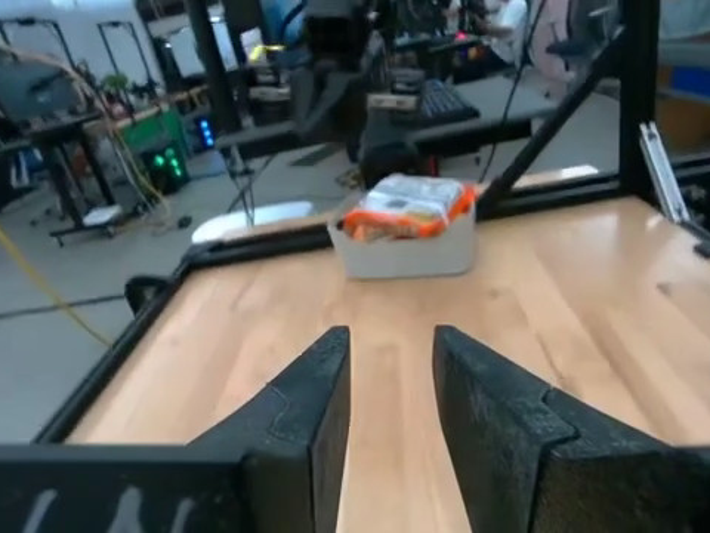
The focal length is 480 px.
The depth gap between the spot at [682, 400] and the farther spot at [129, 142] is 158.9 in.
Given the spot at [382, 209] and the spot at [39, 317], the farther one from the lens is the spot at [39, 317].
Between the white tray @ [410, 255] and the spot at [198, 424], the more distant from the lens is the white tray @ [410, 255].
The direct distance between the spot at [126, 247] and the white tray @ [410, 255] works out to 139.8 in.
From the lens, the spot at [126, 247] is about 144.0 in away.
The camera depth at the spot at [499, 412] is 2.8 in.
